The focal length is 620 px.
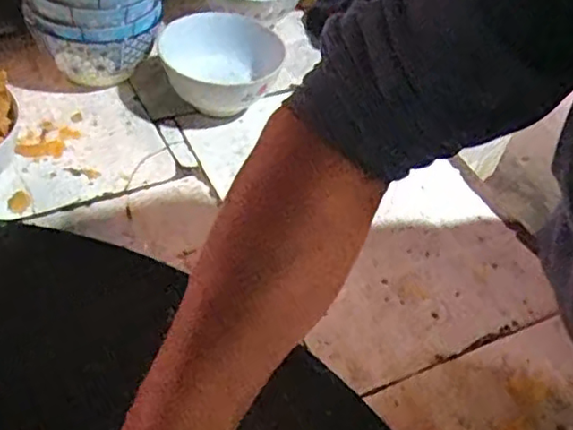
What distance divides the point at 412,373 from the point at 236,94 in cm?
28.6

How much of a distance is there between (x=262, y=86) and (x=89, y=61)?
0.539 ft

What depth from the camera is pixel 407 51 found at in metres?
0.303

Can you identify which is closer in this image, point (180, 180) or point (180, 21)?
point (180, 180)

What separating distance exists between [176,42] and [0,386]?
35.7 cm

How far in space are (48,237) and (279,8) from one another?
14.32 inches

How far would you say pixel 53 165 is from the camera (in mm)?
547

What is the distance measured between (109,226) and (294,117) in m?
0.227

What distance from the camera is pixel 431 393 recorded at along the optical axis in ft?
1.477

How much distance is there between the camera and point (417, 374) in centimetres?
45.8

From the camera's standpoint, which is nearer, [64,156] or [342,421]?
[342,421]

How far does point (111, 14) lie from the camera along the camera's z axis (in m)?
0.550

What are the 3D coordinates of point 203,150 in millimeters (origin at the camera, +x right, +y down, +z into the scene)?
(-79, -61, 588)

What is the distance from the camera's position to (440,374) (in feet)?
1.513

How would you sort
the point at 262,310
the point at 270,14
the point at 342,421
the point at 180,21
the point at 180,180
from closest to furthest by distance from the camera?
the point at 262,310 → the point at 342,421 → the point at 180,180 → the point at 180,21 → the point at 270,14

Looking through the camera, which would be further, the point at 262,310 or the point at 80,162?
the point at 80,162

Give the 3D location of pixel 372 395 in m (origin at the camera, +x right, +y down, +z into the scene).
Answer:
(0.061, 0.127, 0.442)

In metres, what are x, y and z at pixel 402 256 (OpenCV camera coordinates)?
(0.097, 0.035, 0.531)

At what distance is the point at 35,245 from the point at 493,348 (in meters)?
0.366

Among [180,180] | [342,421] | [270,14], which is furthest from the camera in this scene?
[270,14]

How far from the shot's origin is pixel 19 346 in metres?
0.501

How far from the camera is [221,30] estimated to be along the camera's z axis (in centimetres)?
64.2

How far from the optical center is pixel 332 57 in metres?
0.339
